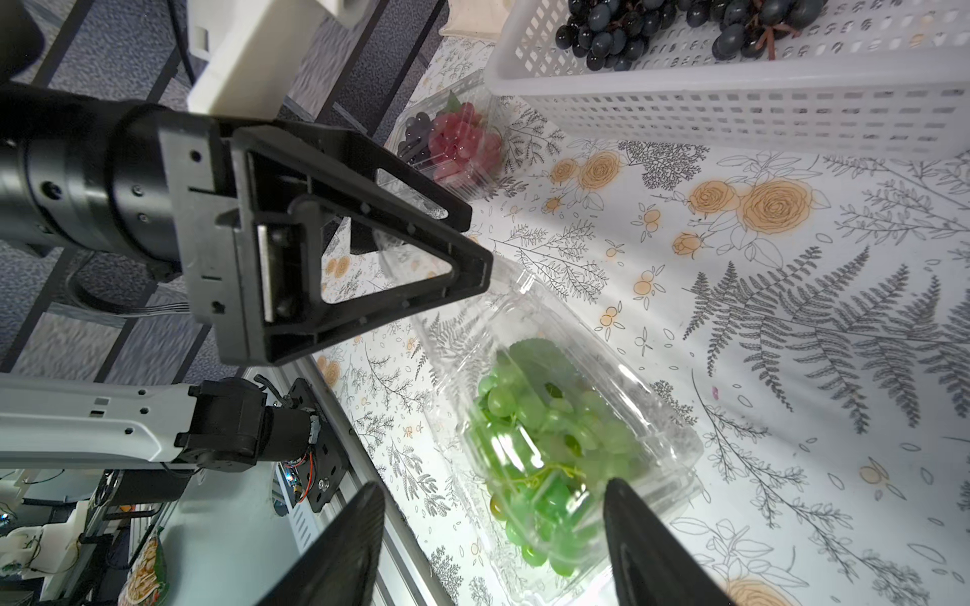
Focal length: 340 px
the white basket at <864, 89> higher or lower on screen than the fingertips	Higher.
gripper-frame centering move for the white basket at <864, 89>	Right: 16.1 cm, then up: 10.1 cm.
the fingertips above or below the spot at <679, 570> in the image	Above.
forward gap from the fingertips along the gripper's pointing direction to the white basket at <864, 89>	10.9 cm.
